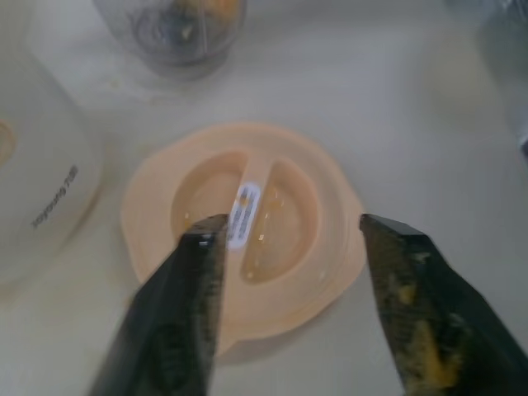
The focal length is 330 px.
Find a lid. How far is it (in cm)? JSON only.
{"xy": [295, 251], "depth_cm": 16.6}
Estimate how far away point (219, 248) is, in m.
0.085
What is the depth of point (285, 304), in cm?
15.4
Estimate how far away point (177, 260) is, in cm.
7.2
